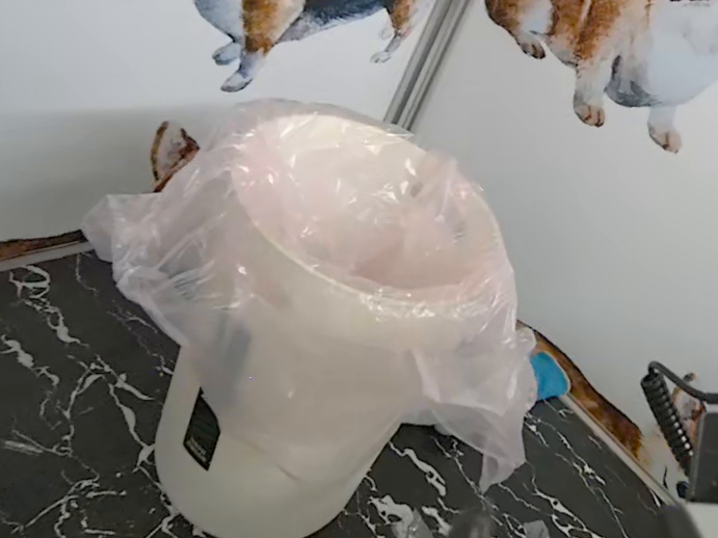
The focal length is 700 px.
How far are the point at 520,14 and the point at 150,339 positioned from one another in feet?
1.652

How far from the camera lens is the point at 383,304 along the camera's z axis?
0.418 meters

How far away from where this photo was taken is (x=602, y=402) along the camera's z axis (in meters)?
0.844

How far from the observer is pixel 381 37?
85.0cm

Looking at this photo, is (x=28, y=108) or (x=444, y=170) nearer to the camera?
(x=444, y=170)

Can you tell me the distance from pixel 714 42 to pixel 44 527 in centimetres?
66.7

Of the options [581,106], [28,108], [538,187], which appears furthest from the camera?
[538,187]

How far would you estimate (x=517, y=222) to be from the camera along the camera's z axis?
0.881 meters

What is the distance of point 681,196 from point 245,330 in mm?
503

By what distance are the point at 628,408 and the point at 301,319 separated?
544 millimetres

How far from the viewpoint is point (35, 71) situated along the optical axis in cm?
63.7

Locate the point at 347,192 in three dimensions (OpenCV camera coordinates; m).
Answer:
(-0.005, -0.055, 0.548)

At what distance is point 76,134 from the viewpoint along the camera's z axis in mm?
699

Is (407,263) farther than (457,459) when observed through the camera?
No

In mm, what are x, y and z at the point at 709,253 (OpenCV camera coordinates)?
(378, -9, 703)

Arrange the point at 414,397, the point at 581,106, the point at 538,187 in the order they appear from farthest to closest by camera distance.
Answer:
the point at 538,187
the point at 581,106
the point at 414,397

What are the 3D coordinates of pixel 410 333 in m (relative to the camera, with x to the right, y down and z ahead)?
(0.032, 0.034, 0.420)

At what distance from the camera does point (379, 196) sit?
555 mm

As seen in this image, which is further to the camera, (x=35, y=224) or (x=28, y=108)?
(x=35, y=224)

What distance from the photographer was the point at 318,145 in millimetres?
540

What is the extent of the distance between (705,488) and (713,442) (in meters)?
0.012

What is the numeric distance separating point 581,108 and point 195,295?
1.676 feet

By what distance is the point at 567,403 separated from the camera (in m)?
0.793
